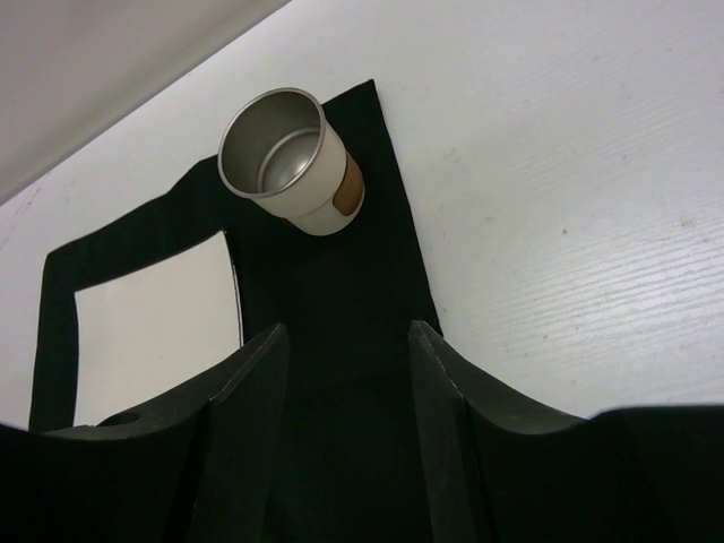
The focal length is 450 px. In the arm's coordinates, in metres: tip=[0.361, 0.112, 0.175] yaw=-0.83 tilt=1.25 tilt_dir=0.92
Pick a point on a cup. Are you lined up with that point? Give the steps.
Cup: pixel (285, 161)
Spot straight below the gripper: (471, 373)
Offset right in the image ≈ -0.112 m
Offset up in the image ≈ 0.158 m
Image right, in the arm's axes = (cos(yaw), sin(yaw)) = (cos(-0.83), sin(-0.83)) = (0.675, -0.738)
Image up, in the arm's axes = (-sin(yaw), cos(yaw)) = (0.738, 0.675)
Move = offset right × image right + offset up × image up = -0.112 × (0.675, -0.738) + 0.158 × (0.738, 0.675) = (0.041, 0.189) m
Target = tip + move = (0.361, 0.112) + (0.041, 0.189) = (0.402, 0.301) m
Distance to move = √(0.041² + 0.189²) = 0.193 m
Lined up (within 0.02 m)? 0.193 ≥ 0.02, so no
